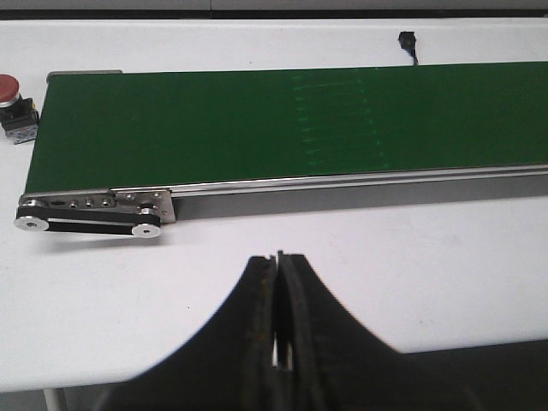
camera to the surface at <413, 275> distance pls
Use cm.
Approx. 43.6cm
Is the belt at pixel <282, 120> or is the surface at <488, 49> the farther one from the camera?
The surface at <488, 49>
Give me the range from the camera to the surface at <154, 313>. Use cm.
Approx. 39.8cm
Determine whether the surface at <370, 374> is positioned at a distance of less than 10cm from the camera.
Yes
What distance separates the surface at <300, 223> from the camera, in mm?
Approx. 460mm
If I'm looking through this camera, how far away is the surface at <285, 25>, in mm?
Approx. 632mm
